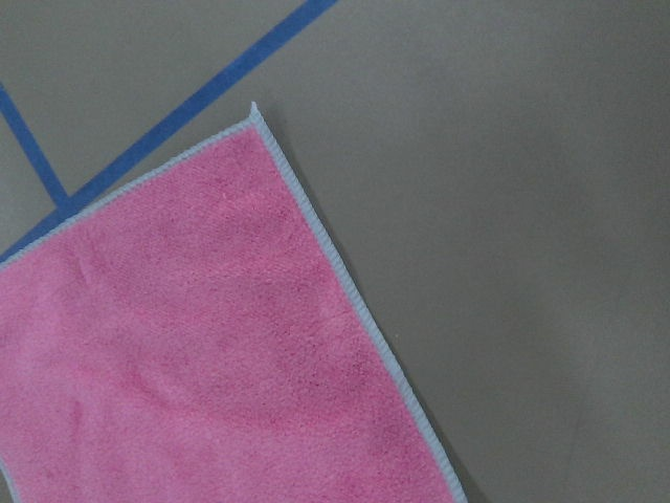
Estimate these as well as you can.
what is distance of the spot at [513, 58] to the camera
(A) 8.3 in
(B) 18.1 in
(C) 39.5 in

(A) 8.3 in

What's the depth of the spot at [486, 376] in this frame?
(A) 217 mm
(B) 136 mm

(A) 217 mm

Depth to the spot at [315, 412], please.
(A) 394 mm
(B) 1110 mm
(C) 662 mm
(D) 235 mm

(D) 235 mm

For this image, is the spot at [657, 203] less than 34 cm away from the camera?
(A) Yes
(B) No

(A) Yes

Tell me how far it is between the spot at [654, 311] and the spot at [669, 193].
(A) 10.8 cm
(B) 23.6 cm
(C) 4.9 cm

(C) 4.9 cm

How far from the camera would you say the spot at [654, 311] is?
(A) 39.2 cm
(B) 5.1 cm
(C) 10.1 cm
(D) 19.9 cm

(D) 19.9 cm

